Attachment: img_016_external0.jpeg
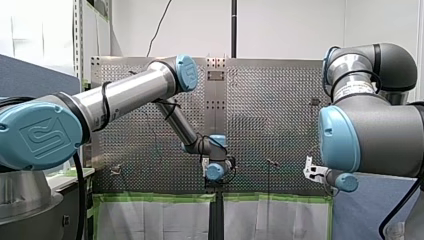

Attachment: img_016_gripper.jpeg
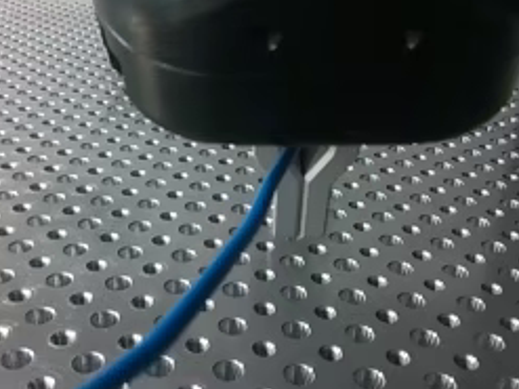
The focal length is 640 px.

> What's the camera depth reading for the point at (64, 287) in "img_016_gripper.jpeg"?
213 mm
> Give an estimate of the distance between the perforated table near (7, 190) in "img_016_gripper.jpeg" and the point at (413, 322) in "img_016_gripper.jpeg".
177 mm
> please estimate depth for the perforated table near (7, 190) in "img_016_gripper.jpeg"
274 mm
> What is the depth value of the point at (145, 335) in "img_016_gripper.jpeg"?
192 mm
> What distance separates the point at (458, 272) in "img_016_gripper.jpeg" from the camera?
239 mm
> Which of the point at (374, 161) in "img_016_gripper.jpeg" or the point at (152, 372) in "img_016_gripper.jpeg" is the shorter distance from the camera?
The point at (152, 372) in "img_016_gripper.jpeg"
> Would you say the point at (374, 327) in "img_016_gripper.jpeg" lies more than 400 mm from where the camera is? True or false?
False
